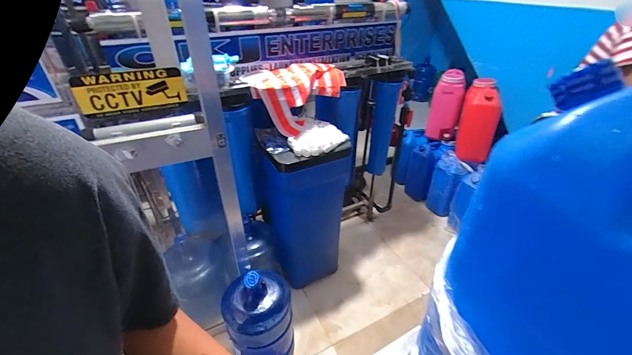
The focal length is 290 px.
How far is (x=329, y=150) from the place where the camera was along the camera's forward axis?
110.0cm

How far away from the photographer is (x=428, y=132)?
6.392 feet

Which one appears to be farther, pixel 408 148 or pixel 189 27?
pixel 408 148

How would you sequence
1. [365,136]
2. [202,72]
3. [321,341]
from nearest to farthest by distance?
[202,72] < [321,341] < [365,136]

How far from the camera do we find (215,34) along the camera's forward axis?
939 mm

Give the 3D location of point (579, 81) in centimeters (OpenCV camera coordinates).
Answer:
(19.3, -7.0, 21.1)

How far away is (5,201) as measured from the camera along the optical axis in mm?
140

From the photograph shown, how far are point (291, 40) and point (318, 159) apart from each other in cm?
46.3

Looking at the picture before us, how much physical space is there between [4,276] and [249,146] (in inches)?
40.71

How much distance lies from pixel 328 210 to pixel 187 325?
1020mm

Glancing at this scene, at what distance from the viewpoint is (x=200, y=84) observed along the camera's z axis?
2.447ft

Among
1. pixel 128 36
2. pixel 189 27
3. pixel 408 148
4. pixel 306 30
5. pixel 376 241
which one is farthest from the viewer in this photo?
pixel 408 148

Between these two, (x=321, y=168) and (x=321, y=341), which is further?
(x=321, y=341)

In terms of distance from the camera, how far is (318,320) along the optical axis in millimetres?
1340

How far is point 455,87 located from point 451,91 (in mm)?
26

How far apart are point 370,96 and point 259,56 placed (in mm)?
604

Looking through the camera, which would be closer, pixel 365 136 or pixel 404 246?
pixel 404 246

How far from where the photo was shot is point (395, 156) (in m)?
2.252

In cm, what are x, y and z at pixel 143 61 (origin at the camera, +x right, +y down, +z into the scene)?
(-52.1, -35.2, 87.1)

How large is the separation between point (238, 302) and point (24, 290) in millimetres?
942

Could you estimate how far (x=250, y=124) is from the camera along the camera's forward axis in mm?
1111

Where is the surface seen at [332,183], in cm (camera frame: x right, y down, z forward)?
(7.1, 2.7, 121.4)

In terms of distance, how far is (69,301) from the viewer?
0.558 ft
